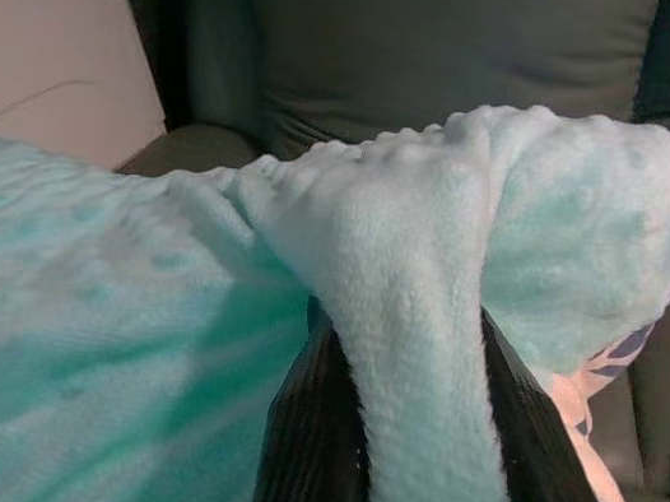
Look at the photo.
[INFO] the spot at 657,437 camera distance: 51.3 cm
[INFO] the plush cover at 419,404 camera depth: 6.1 cm
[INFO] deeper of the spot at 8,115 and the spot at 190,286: the spot at 8,115
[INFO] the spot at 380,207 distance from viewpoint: 7.4 cm
